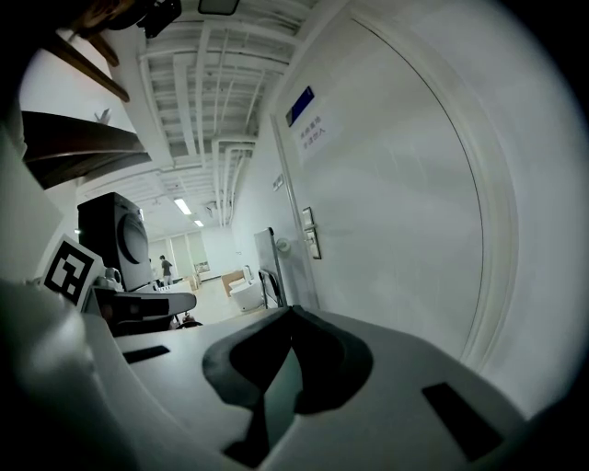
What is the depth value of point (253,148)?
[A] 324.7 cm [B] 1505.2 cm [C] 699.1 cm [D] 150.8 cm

D

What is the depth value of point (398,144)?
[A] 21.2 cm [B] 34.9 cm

B

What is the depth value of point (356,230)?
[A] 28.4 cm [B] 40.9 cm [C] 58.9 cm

C

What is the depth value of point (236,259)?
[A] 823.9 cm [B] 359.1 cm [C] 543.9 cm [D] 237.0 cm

C

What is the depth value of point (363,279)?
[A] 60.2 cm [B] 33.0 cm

A

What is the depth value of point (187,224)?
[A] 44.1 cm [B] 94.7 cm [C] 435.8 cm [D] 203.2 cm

C

